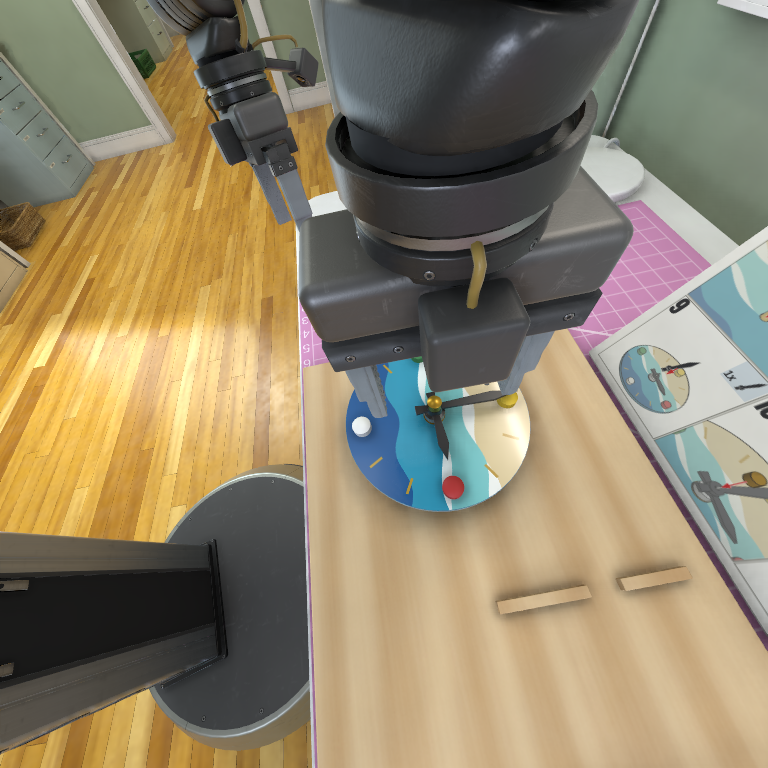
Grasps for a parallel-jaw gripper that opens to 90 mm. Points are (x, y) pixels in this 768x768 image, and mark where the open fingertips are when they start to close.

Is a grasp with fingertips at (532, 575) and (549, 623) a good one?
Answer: Yes

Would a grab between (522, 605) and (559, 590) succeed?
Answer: No

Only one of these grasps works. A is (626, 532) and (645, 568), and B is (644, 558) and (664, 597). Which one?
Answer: B

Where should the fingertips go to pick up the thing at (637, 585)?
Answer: [[629, 539], [672, 621]]

